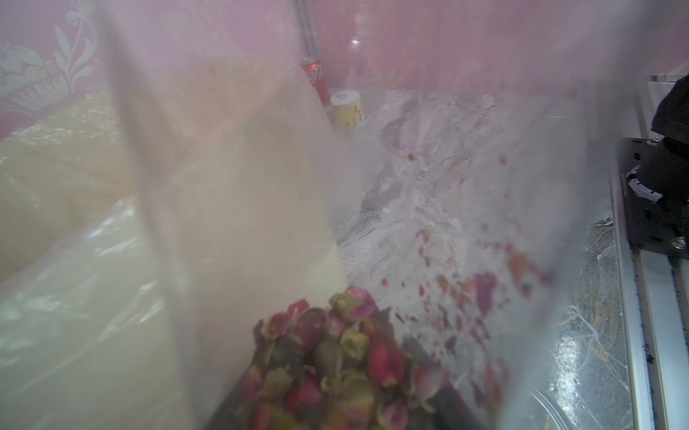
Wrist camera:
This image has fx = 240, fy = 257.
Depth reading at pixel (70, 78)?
Approximately 381 mm.
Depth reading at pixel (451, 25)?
Approximately 571 mm.
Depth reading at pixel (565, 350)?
Approximately 242 mm.
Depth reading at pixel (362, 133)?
Approximately 561 mm.
